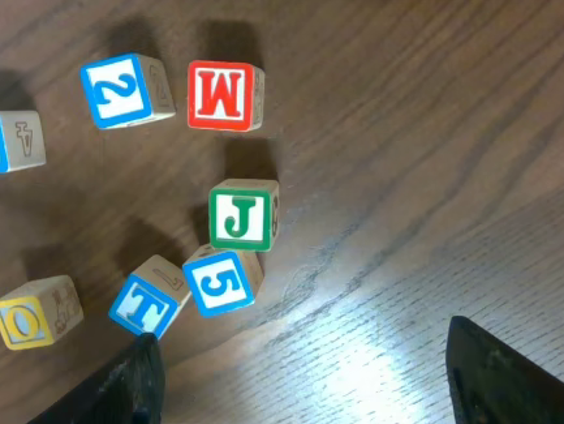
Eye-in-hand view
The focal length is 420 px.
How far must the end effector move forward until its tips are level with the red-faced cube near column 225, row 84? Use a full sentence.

The approach depth from the fingertips to the red-faced cube near column 225, row 84 is about 4.9 inches.

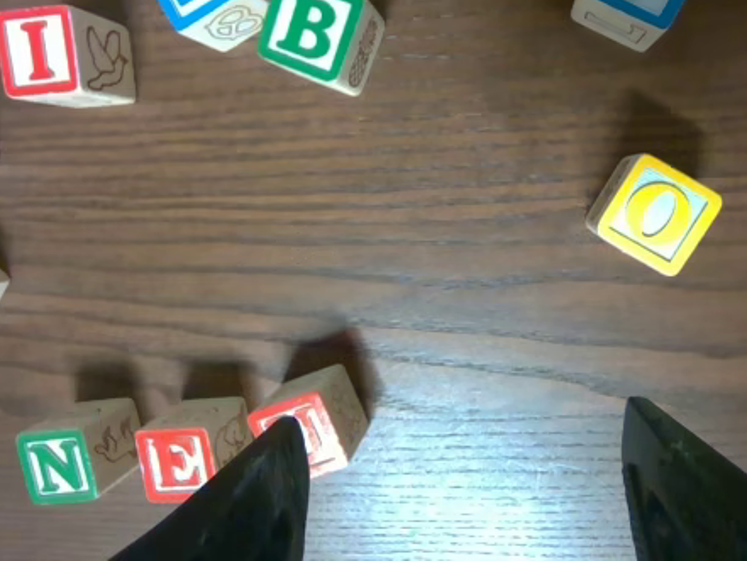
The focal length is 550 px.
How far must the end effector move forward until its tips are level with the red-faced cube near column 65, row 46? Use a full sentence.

The approach depth from the fingertips to the red-faced cube near column 65, row 46 is about 5.1 inches.

